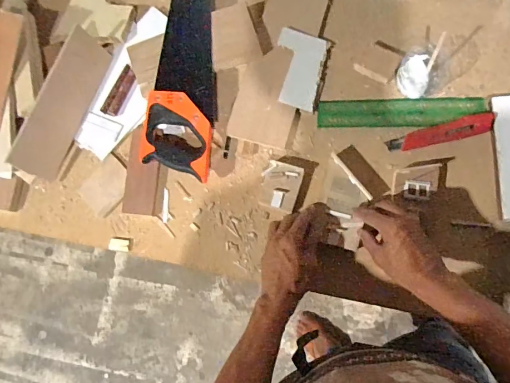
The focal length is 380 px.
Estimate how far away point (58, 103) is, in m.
0.658
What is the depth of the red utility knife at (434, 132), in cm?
61.1
